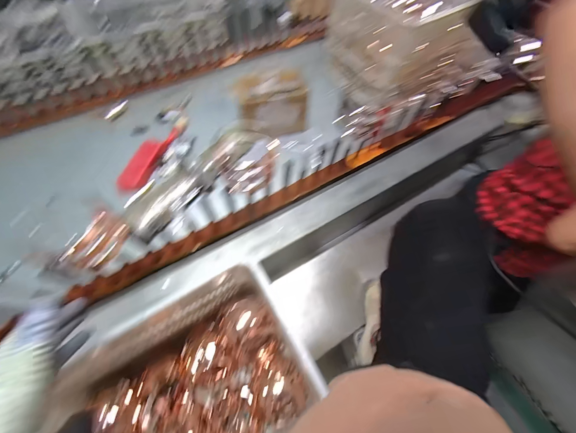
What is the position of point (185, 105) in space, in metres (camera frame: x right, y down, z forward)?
(-0.356, -0.385, 0.843)

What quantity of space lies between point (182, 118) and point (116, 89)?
0.938 ft

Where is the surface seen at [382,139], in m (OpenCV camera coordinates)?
(0.288, -0.236, 0.742)

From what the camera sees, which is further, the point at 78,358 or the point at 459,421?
the point at 78,358

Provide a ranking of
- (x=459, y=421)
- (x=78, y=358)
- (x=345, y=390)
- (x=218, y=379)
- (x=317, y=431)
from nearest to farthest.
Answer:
(x=459, y=421) → (x=317, y=431) → (x=345, y=390) → (x=78, y=358) → (x=218, y=379)

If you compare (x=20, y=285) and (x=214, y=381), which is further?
(x=214, y=381)

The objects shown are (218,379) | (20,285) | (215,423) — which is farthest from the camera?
(218,379)

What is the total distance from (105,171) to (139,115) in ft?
0.858

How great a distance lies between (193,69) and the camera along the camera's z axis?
894 millimetres

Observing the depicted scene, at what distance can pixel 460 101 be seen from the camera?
0.893 meters

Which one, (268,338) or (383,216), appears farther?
(383,216)

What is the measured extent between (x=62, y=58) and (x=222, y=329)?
904 mm

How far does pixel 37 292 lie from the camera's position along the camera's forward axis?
0.447 m

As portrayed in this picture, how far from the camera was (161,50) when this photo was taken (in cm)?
79.7

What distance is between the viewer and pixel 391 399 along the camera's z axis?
306 millimetres

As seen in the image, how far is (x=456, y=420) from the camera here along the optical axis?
23.7cm

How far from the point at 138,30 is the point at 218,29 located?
0.837 feet

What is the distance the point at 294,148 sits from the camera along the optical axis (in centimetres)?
54.6

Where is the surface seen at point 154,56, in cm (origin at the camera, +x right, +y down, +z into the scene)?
(-43.8, -52.4, 79.9)

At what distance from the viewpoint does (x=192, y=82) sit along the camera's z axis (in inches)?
36.04

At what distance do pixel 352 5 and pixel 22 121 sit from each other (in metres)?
1.097

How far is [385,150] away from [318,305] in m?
0.525

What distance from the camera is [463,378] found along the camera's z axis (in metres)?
0.363
